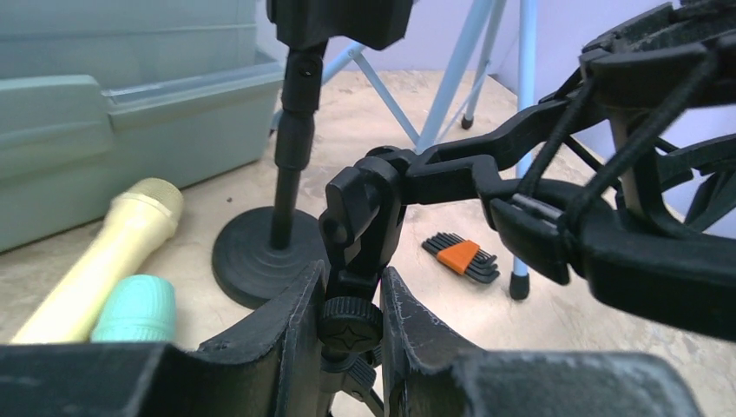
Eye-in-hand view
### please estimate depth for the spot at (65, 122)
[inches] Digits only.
9.1

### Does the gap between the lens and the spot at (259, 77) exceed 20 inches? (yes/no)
no

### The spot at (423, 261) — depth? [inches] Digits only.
15.0

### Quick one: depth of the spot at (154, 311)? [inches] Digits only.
9.3

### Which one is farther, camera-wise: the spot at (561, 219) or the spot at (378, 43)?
spot at (378, 43)

